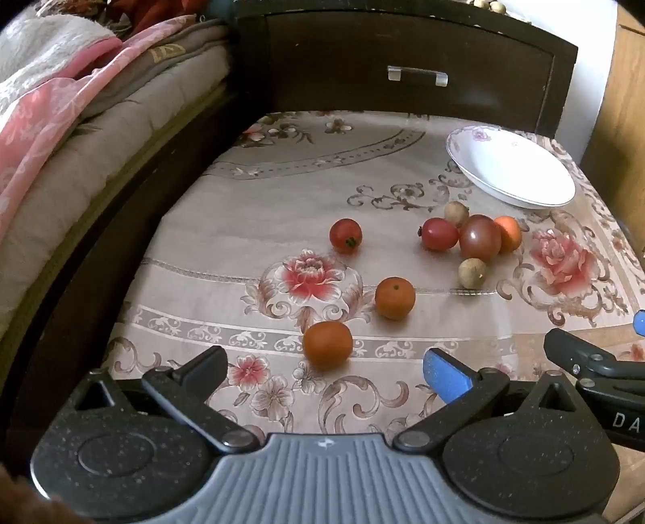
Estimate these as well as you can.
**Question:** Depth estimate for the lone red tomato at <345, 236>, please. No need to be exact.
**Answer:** 25 centimetres

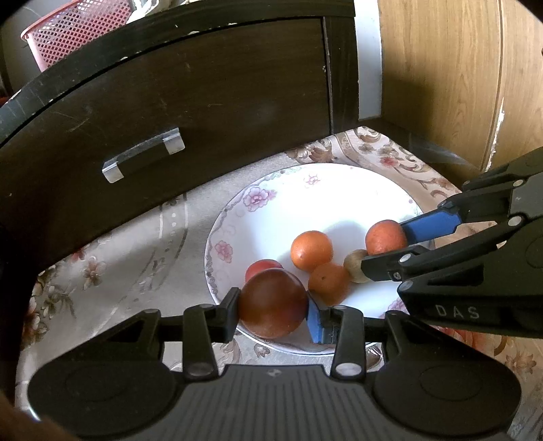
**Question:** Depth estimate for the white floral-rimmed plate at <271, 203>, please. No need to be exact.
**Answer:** 25 centimetres

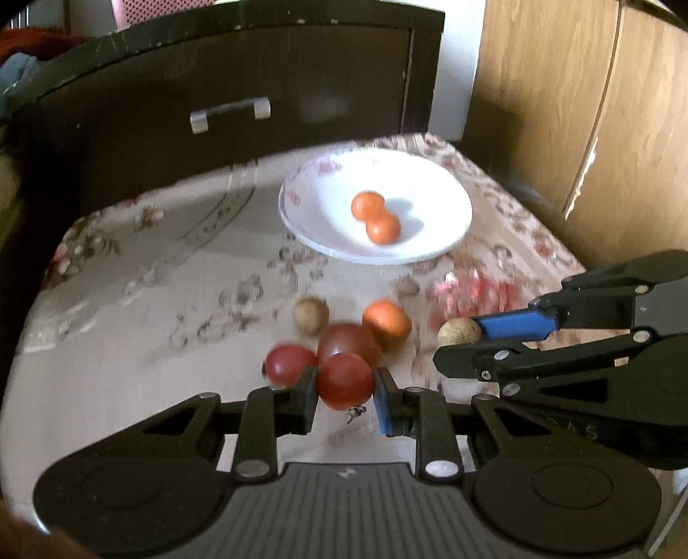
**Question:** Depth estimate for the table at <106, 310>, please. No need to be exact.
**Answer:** 24 centimetres

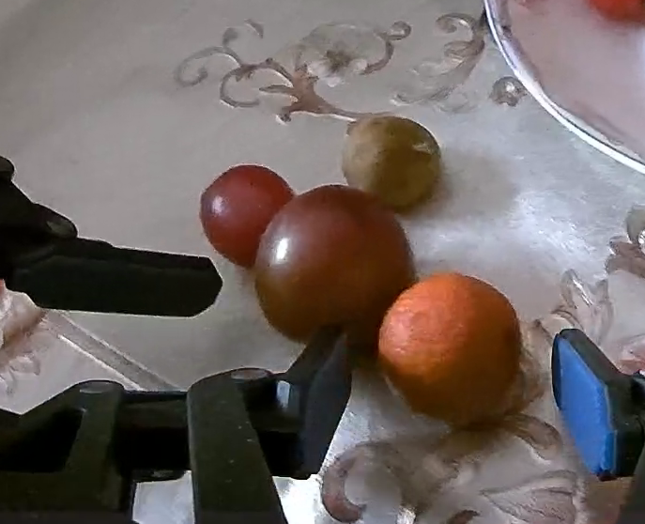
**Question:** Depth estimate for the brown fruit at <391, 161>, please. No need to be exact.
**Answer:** 20 centimetres

